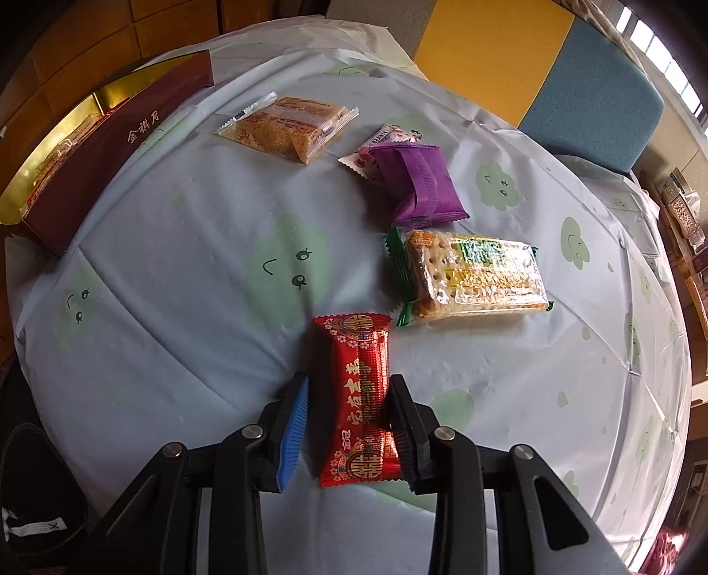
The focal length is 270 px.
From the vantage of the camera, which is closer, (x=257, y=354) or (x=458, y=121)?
(x=257, y=354)

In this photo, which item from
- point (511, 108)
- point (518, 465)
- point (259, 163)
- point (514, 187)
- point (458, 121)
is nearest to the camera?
point (518, 465)

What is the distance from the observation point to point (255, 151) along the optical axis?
16.7 cm

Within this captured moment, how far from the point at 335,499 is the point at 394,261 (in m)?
0.125

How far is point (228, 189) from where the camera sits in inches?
5.98

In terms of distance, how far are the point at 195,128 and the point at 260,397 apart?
0.757ft

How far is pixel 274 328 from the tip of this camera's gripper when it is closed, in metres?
0.045

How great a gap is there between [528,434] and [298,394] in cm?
13.5

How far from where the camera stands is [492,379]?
0.436 ft

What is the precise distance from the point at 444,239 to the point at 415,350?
0.063m

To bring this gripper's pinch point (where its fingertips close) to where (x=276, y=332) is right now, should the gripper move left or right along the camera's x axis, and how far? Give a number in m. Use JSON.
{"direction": "left", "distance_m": 0.035}

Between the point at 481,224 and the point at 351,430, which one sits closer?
the point at 351,430

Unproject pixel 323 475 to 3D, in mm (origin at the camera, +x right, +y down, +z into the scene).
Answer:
(-10, 70, 100)

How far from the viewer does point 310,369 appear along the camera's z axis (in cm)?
12.3

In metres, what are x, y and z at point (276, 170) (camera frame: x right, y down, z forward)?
(-0.048, -0.093, 0.162)

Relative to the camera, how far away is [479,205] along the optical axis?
178 mm

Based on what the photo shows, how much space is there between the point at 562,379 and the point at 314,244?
18.5 cm

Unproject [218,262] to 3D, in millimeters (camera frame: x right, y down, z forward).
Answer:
(-70, -26, 135)

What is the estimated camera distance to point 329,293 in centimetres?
13.8

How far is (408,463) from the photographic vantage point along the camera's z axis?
7.1 cm

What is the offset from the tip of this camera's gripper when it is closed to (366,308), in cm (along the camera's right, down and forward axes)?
(0.8, -3.7, 0.8)

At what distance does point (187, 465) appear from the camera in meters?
0.061

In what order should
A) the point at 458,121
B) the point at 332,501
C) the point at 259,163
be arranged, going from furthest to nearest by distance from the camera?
1. the point at 458,121
2. the point at 259,163
3. the point at 332,501

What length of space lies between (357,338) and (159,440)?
110mm

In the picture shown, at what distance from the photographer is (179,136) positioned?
17.3 cm

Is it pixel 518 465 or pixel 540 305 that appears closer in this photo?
pixel 518 465

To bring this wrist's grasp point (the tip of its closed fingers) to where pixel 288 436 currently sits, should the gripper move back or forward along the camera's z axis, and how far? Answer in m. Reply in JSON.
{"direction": "back", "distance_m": 0.050}
